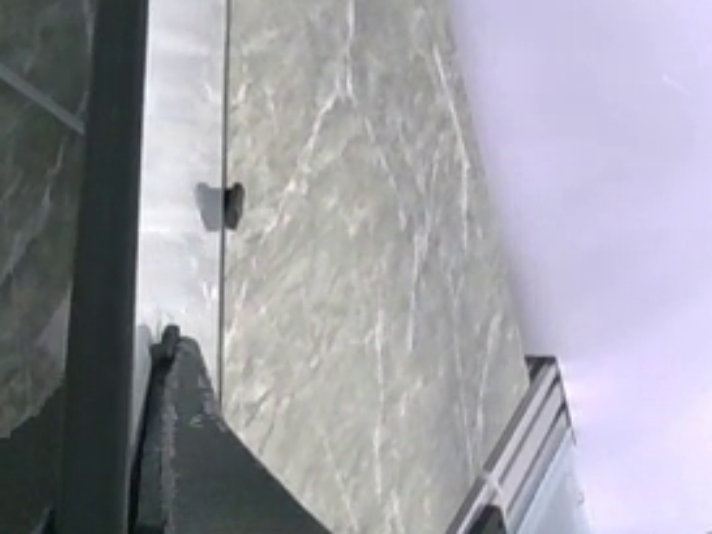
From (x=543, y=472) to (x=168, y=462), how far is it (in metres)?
0.854

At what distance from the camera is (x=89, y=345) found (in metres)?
0.091

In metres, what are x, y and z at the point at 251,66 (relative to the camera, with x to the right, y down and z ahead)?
(-0.057, -0.109, 0.550)

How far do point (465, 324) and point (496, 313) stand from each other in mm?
67

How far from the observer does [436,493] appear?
73.5cm

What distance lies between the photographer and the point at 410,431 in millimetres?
702

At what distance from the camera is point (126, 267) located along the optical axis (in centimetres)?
9.5

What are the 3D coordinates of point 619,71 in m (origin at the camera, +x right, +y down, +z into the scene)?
(0.196, -0.149, 0.816)

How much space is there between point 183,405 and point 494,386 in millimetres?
742

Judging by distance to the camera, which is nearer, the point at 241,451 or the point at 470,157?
the point at 241,451

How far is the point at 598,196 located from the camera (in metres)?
0.870

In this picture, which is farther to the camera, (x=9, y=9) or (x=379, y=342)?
(x=379, y=342)

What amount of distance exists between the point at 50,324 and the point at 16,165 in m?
0.067

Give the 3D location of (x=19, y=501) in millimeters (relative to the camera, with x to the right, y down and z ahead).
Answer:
(-28, 20, 82)

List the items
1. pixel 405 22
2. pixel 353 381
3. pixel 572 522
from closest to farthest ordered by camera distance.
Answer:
pixel 353 381 → pixel 405 22 → pixel 572 522

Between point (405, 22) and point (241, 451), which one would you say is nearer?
point (241, 451)

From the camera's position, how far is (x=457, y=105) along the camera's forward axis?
80.0 cm

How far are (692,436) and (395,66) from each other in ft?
1.459

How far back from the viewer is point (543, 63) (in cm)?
83.7

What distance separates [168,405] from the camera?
11.1 cm

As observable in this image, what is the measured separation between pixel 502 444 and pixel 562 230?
0.187 metres

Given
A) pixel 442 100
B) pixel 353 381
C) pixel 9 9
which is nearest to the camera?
pixel 9 9

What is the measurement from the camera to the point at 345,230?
0.634 metres
